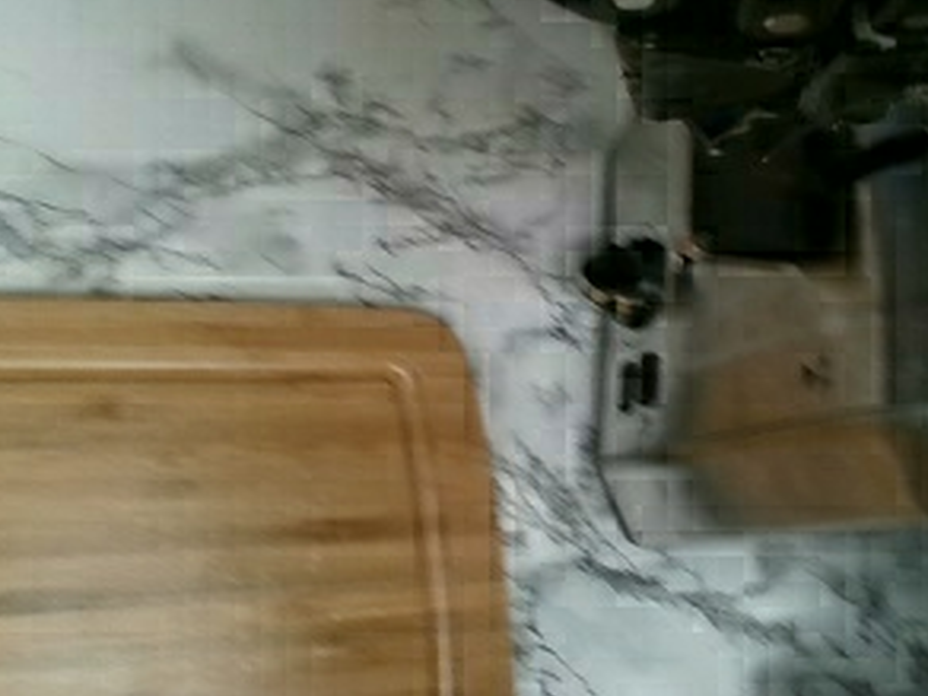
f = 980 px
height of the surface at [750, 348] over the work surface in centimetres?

11.9

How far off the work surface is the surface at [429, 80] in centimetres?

0.0

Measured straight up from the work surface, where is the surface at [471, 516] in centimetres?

1.9

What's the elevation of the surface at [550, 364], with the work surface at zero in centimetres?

0.0

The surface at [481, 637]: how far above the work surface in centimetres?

1.9

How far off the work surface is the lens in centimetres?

32.3

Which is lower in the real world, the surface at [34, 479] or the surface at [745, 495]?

surface at [34, 479]

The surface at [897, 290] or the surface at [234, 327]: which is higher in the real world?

surface at [897, 290]

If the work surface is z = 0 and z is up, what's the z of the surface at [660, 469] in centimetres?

6.6

